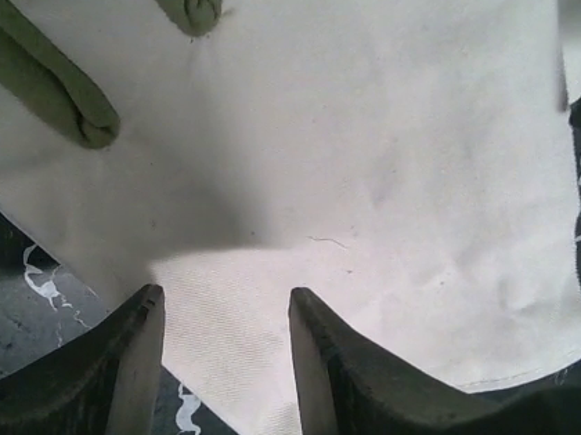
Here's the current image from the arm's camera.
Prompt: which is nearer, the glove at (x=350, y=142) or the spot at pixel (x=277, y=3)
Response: The spot at pixel (x=277, y=3).

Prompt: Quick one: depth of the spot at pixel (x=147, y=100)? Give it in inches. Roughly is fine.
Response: 5in.

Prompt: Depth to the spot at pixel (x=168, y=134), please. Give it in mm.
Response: 129mm.

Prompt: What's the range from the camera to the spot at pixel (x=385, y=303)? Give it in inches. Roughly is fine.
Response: 7in.

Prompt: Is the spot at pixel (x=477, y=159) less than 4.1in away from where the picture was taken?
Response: No.

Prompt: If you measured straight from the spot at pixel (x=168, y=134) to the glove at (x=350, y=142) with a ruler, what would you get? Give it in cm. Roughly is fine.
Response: 5cm.

